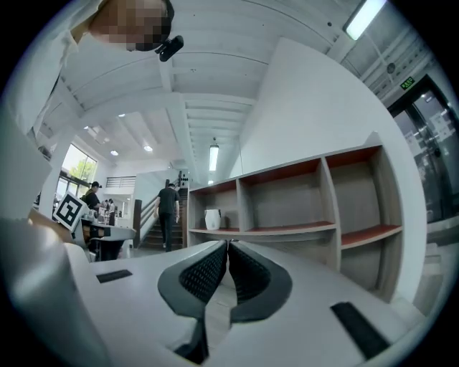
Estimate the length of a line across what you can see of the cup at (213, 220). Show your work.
Real size ≈ 9.8 cm
Edges: (213, 208), (213, 229)
Size in the image = 229 - 208 = 21 px
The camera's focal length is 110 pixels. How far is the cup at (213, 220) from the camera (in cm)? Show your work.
Distance = focal length · real size / size in the image = 110 · 9.8 / 21 = 51.3 cm
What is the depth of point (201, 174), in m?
4.416
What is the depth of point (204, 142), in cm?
257.5
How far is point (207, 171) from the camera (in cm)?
420.4
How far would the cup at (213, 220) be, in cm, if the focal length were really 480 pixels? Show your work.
Distance = focal length · real size / size in the image = 480 · 9.8 / 21 = 224.0 cm
